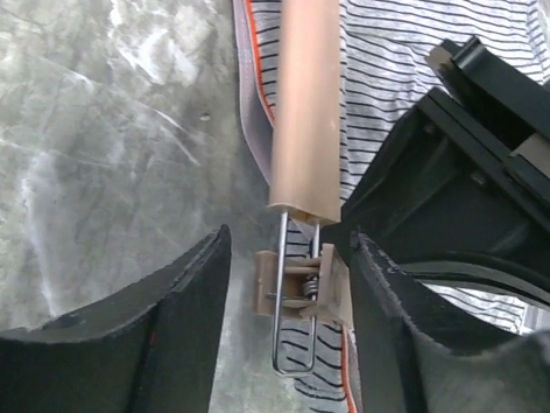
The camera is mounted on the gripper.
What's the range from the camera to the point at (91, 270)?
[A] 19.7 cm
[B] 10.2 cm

[A] 19.7 cm

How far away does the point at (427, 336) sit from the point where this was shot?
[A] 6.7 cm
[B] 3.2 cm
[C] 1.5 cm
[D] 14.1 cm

[A] 6.7 cm

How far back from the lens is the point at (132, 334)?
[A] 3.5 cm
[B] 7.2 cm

[B] 7.2 cm

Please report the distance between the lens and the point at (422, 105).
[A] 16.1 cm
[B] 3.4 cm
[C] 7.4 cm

[A] 16.1 cm

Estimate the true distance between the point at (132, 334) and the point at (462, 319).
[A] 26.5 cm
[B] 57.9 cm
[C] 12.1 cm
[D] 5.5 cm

[D] 5.5 cm

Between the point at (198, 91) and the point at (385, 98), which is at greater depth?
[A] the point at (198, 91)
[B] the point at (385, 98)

[B] the point at (385, 98)

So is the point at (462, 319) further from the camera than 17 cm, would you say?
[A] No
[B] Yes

[A] No

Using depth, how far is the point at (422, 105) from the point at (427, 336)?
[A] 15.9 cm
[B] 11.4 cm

[B] 11.4 cm

